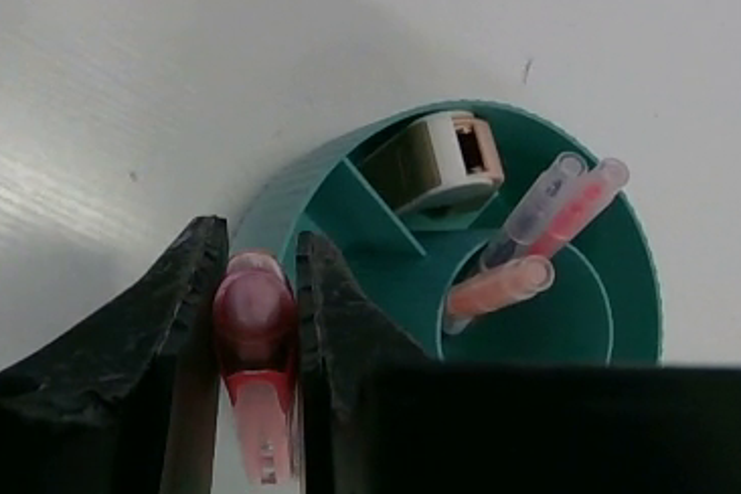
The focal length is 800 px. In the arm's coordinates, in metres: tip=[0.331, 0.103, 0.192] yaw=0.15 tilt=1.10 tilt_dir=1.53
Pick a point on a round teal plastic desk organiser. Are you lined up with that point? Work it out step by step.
Round teal plastic desk organiser: pixel (602, 312)
Spot straight below the gripper: (126, 274)
Offset right in the image ~ 0.132 m
Offset up in the image ~ -0.013 m
Image right, in the arm's axes = (cos(yaw), sin(yaw)) = (cos(0.15), sin(0.15)) = (0.989, 0.149)
Image up, in the arm's axes = (-sin(yaw), cos(yaw)) = (-0.149, 0.989)
Move = offset right * image right + offset up * image up = 0.132 * (0.989, 0.149) + (-0.013) * (-0.149, 0.989) = (0.132, 0.007) m
Goal = tip + move = (0.331, 0.103) + (0.132, 0.007) = (0.463, 0.110) m
Length of the move = sqrt(0.132**2 + 0.007**2) = 0.132 m
Lined up (within 0.02 m)? 0.132 >= 0.02, so no
